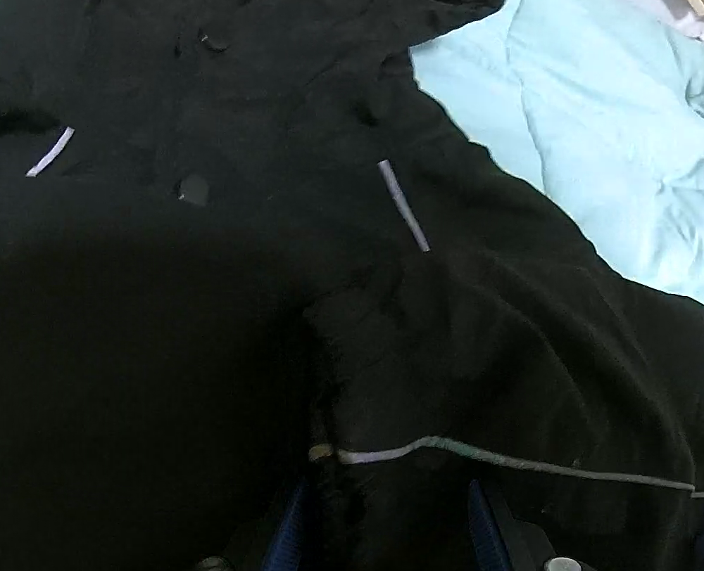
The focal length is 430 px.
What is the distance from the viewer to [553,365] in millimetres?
115

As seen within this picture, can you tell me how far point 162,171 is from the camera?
0.123 meters

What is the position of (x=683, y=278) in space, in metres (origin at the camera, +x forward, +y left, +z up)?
(0.334, -0.321, 0.024)

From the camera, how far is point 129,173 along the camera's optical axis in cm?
11.8

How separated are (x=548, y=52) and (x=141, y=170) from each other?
39.3 cm

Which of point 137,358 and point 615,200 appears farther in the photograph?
point 615,200

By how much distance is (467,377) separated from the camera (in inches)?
4.40

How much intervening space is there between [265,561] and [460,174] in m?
0.167

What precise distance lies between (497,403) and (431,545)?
0.044 meters

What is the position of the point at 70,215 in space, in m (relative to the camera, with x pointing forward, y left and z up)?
(0.106, 0.082, 0.024)

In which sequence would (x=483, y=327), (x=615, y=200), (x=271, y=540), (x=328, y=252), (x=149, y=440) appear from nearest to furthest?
(x=271, y=540), (x=149, y=440), (x=483, y=327), (x=328, y=252), (x=615, y=200)

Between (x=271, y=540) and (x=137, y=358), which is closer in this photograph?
(x=271, y=540)

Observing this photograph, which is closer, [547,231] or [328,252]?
[328,252]

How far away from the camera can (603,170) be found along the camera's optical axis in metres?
0.330

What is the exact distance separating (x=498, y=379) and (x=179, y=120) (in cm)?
12.8

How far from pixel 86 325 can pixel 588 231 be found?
0.303 m

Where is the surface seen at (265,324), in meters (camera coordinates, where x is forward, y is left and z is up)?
(0.121, 0.025, -0.011)

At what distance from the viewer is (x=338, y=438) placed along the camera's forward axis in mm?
99

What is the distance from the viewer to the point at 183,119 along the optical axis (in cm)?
12.9

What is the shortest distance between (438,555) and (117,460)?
0.091m

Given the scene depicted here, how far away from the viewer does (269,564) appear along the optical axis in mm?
69

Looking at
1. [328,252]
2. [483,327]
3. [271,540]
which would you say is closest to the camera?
[271,540]

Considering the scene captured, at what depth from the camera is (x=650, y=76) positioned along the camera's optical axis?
1.380 ft
